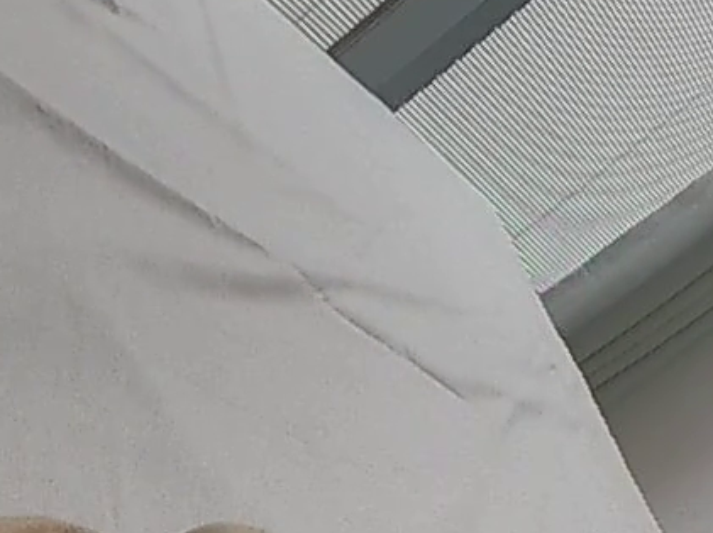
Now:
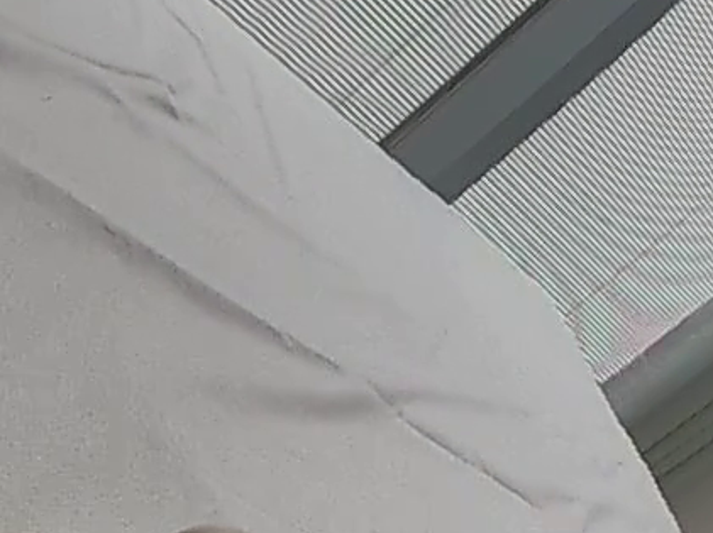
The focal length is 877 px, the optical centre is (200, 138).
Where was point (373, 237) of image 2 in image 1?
[312, 136]
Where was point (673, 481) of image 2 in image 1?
[607, 390]
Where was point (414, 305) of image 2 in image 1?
[349, 202]
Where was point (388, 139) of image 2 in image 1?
[334, 46]
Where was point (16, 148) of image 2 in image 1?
out of view
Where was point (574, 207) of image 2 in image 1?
[518, 119]
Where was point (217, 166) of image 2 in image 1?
[155, 59]
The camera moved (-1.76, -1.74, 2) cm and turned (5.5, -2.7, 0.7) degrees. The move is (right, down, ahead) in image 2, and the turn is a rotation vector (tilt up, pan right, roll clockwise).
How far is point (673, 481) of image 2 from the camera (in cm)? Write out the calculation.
Same point in image 1: (607, 390)
Lens distortion: too large to triangulate
Estimated depth ≈ 172.6 cm
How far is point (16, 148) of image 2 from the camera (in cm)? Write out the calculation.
Same point in image 1: out of view, so can't triangulate
Estimated depth ≈ 47.8 cm
